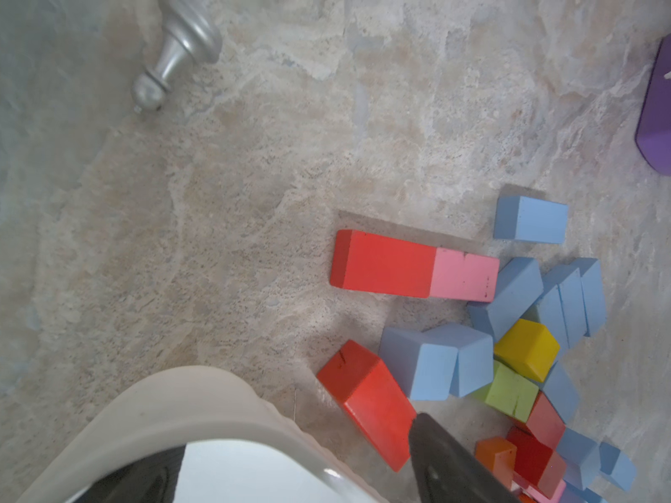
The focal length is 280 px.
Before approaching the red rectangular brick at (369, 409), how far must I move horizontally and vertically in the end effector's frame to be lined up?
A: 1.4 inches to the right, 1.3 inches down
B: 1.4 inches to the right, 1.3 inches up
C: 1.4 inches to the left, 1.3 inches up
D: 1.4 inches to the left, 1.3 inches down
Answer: A
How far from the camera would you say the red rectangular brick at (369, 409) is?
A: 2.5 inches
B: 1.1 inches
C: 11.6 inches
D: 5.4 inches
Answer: D
